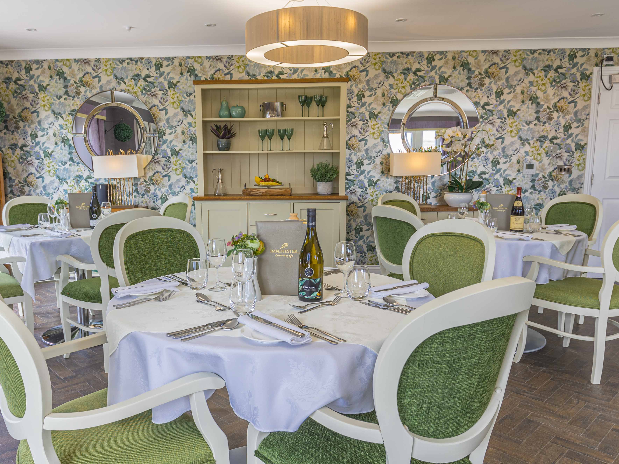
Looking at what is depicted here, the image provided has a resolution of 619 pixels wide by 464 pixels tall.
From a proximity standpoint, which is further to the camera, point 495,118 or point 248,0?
point 495,118

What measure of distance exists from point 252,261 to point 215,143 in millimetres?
4337

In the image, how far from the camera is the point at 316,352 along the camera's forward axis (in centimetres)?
127

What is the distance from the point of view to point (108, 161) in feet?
17.4

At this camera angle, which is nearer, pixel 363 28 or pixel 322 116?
pixel 363 28

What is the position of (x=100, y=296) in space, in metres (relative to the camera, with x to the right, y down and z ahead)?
(-1.31, 0.41, 2.91)

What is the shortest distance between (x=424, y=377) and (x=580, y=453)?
1.69 m

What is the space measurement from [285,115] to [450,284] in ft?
12.7

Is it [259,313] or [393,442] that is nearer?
[393,442]

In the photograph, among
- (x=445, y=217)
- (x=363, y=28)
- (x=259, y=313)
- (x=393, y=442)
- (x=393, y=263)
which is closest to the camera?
(x=393, y=442)

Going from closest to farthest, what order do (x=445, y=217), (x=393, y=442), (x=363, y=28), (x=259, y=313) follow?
(x=393, y=442) → (x=259, y=313) → (x=363, y=28) → (x=445, y=217)

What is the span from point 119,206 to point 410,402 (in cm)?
529

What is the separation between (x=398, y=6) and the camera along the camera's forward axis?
4.31m

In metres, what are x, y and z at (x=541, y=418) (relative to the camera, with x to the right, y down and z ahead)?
(1.19, 0.97, 2.56)

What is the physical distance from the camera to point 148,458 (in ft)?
4.09

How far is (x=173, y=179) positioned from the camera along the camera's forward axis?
19.0ft

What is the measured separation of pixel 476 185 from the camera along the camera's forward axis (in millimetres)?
5678

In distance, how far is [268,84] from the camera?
523 centimetres

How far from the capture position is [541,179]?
5.91m

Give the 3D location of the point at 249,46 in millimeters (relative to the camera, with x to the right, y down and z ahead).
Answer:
(-374, -1146, 2961)

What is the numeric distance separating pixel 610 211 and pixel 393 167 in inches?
104

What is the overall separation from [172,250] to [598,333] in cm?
252

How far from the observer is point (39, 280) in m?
3.01
